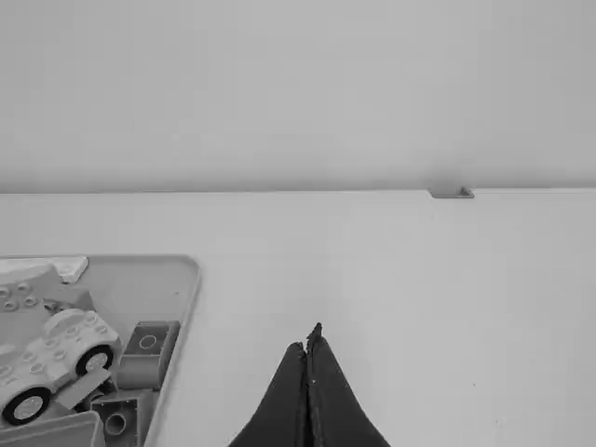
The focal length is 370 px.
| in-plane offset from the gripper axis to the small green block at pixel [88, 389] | left: 6.0 inches, down: 5.5 inches |
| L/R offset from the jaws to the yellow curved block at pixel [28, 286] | left: 10.5 inches |
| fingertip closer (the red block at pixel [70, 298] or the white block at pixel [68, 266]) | the red block |
